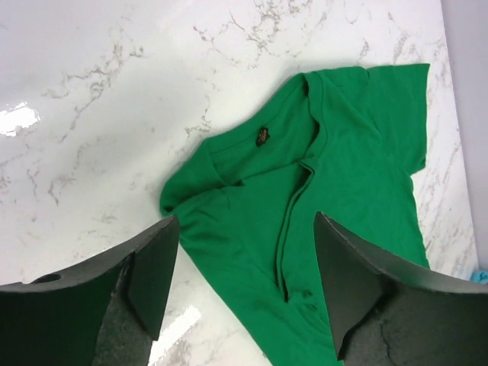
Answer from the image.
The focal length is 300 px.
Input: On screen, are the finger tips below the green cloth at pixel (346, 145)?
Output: Yes.
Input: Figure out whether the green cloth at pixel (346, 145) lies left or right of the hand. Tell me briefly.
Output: Right, that's it.
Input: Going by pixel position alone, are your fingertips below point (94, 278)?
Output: No.
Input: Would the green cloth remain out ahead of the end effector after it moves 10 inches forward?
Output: no
